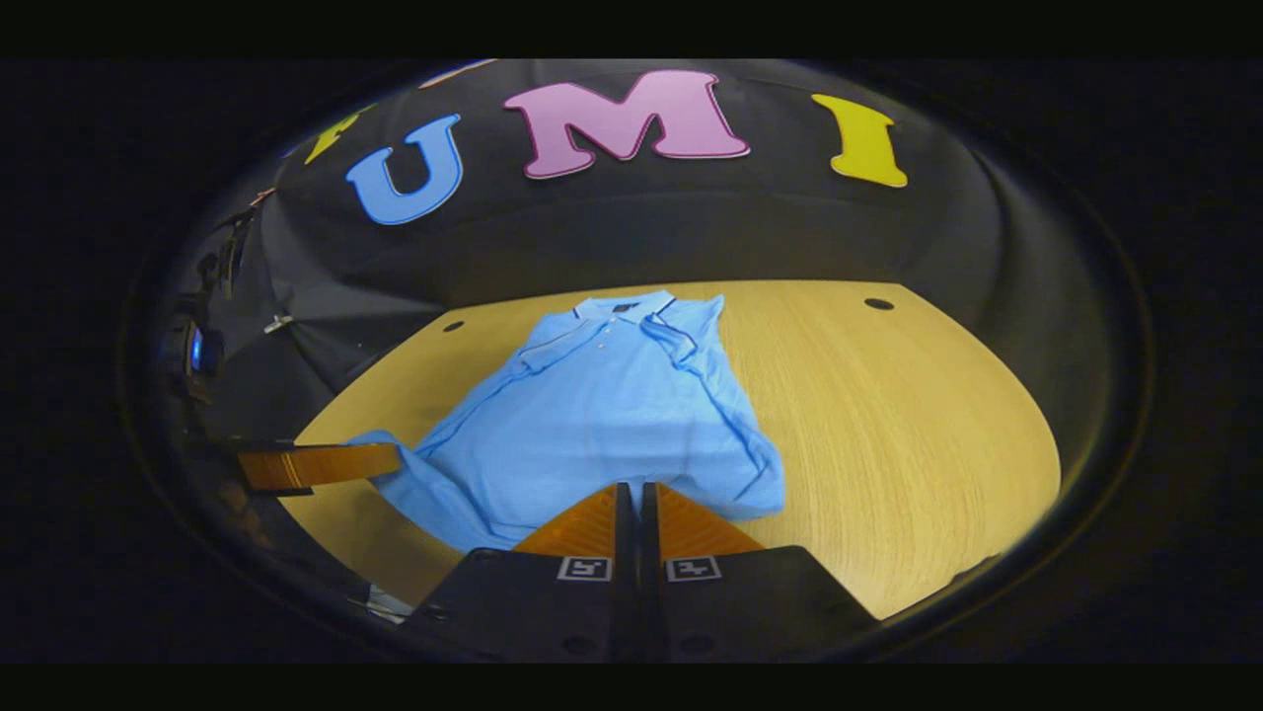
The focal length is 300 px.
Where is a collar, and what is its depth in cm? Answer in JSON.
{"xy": [594, 309], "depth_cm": 53.5}
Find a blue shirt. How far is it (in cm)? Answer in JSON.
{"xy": [612, 406], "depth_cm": 30.4}
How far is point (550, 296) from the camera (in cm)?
67.2
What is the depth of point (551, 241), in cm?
54.1
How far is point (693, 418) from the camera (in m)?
0.27
